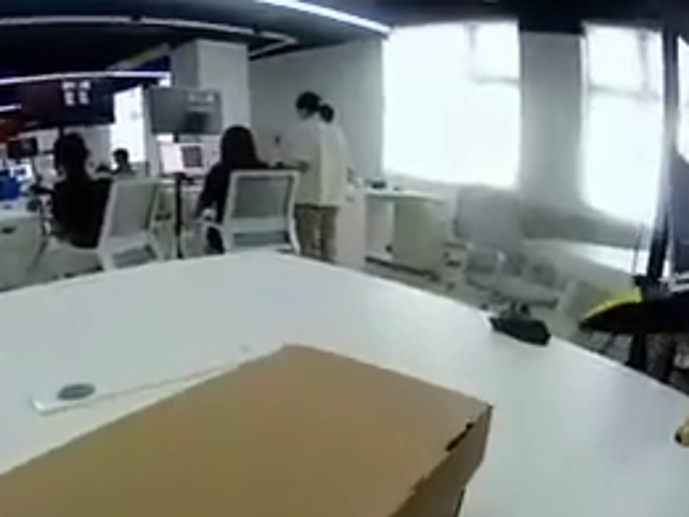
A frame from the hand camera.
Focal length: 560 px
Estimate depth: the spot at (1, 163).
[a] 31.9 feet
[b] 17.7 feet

[b] 17.7 feet

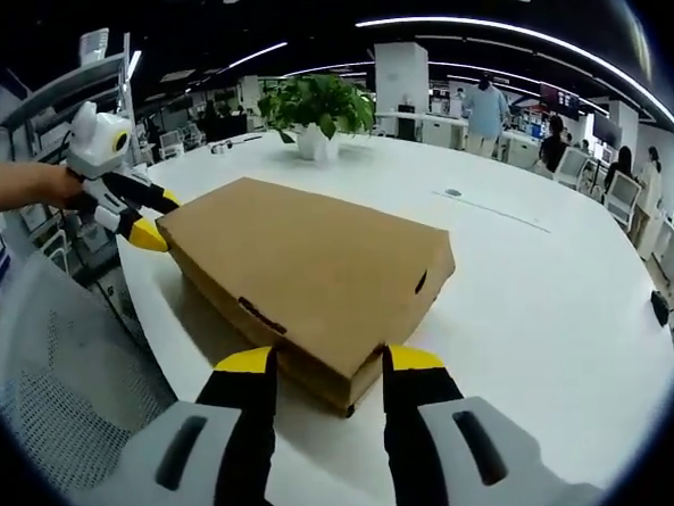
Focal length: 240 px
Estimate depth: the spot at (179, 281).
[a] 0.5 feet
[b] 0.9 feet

[b] 0.9 feet

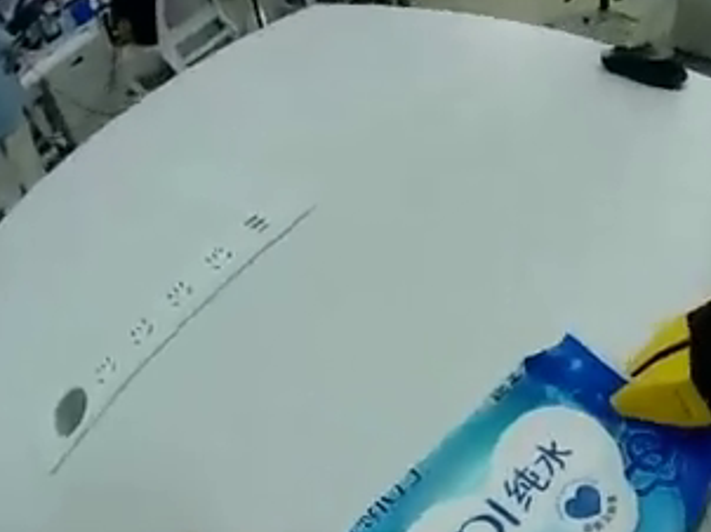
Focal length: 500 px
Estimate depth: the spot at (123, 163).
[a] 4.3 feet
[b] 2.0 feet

[b] 2.0 feet

